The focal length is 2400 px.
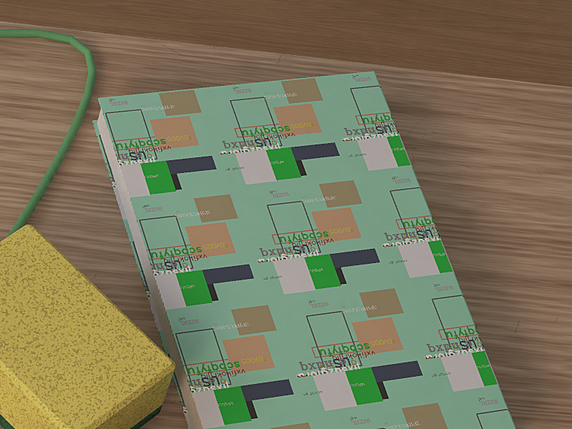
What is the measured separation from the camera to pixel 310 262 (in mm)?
1038

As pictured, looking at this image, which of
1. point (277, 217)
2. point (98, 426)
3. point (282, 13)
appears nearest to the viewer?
point (98, 426)

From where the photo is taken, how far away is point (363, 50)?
2.293 meters

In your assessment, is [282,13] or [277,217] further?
[282,13]

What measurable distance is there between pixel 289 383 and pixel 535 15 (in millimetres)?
1420

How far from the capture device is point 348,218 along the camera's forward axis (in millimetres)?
1056

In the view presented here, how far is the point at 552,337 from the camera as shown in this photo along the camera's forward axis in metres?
1.065

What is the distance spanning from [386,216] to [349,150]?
0.038 metres

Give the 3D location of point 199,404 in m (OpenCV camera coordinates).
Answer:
(-0.036, 0.078, 0.982)

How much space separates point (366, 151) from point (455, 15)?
50.53 inches

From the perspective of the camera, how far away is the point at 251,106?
108.2cm

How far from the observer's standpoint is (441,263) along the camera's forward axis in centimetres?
105.3

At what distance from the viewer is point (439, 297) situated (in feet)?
3.419

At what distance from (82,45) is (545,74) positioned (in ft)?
4.194

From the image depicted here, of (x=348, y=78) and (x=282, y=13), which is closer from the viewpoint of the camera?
(x=348, y=78)

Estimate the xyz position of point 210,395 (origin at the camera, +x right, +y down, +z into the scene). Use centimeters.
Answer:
(-3.1, 7.4, 98.6)

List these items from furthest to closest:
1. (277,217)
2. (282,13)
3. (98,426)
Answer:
(282,13) → (277,217) → (98,426)

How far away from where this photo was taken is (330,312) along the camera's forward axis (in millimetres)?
1024

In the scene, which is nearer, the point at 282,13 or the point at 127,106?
the point at 127,106

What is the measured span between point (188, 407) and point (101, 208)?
10.7 cm

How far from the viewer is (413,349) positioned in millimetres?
1022

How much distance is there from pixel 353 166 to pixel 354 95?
0.042m

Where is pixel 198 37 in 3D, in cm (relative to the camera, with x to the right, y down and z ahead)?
(-8.2, -16.6, 225.6)
